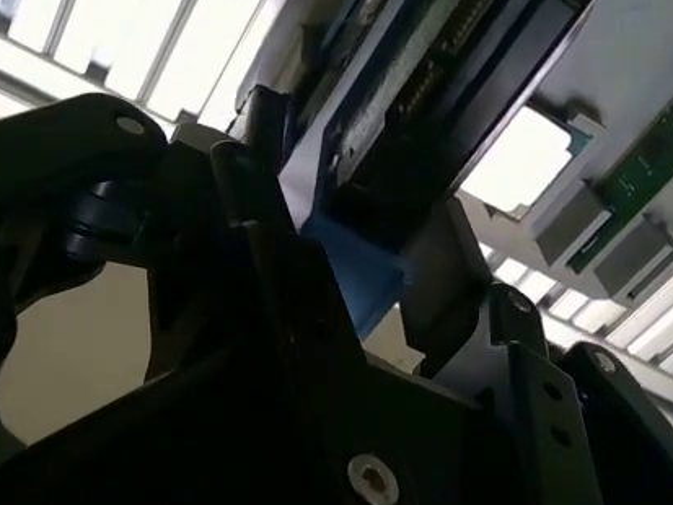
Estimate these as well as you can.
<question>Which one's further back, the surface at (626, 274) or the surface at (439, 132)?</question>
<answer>The more distant is the surface at (626, 274).</answer>
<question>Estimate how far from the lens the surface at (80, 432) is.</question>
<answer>Somewhere near 6.7 cm.</answer>
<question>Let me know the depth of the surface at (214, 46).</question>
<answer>Maybe 24.7 cm.</answer>
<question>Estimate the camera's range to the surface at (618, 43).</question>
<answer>23.7 cm, roughly.</answer>
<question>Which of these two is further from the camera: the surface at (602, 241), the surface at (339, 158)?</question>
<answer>Looks like the surface at (602, 241).</answer>
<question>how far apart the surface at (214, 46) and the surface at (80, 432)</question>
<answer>About 20.7 cm apart.</answer>
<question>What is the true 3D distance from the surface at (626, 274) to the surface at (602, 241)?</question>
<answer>About 2.6 cm apart.</answer>
